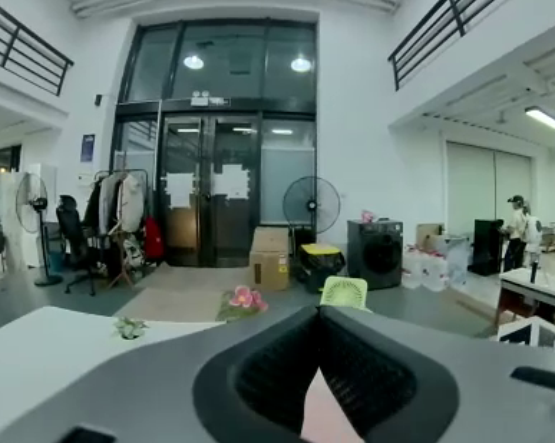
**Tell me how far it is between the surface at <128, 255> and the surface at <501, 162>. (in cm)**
It comes to 810.3 cm.

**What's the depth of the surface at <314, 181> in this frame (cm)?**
Looks like 362.8 cm.

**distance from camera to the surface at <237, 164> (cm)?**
376.2 cm or so.

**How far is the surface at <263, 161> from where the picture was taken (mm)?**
The camera is 3782 mm from the surface at <263, 161>.

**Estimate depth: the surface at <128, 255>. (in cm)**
Estimated at 328.6 cm.

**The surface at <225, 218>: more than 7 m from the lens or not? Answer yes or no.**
no

